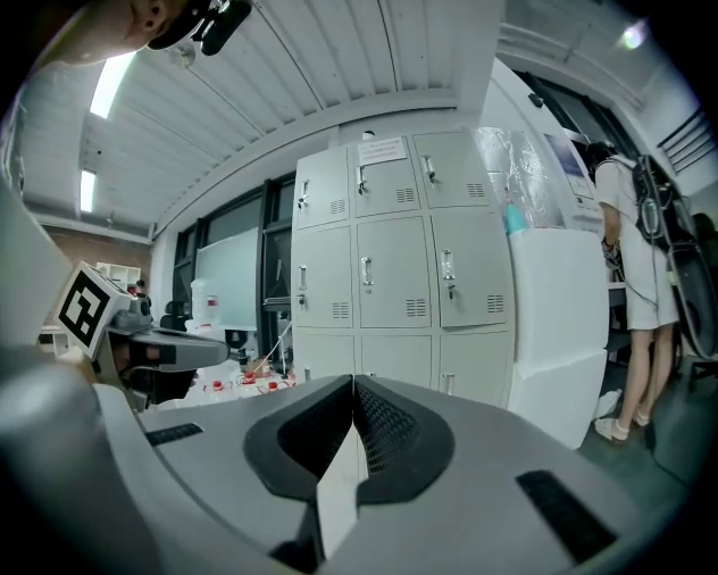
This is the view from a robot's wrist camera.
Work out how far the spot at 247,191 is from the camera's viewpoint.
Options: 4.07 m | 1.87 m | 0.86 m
1.87 m
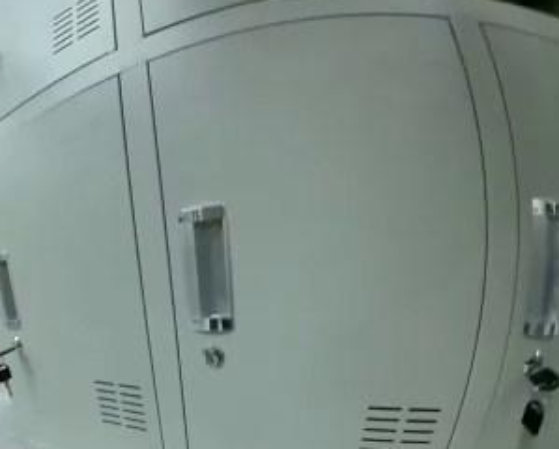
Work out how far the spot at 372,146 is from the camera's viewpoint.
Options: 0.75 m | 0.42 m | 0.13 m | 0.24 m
0.24 m
